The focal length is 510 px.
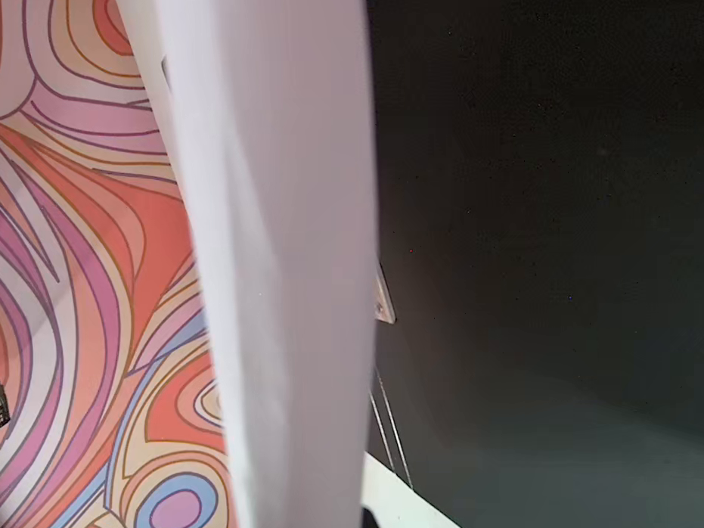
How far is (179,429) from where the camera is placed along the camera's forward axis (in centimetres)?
71.7

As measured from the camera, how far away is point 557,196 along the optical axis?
0.145m

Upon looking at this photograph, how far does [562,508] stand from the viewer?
0.194 m

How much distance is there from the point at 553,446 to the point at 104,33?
25.74 inches

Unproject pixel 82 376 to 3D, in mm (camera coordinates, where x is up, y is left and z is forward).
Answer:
(-138, 359, 644)

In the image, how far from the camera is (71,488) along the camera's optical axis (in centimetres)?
65.5

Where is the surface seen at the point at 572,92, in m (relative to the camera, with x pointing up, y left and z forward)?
(0.040, -0.054, 0.130)

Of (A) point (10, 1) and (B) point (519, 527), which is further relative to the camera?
(A) point (10, 1)

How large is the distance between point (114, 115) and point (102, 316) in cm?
24.6

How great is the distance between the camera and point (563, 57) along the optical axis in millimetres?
128

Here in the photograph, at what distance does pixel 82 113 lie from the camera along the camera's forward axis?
60.2 centimetres

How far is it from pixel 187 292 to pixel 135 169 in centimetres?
17.1

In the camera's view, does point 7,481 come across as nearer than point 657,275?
No

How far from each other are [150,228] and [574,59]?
2.056 feet

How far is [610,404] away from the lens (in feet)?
0.513

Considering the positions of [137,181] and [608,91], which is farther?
[137,181]

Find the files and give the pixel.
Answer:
(280, 189)

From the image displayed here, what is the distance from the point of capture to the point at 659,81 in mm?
113
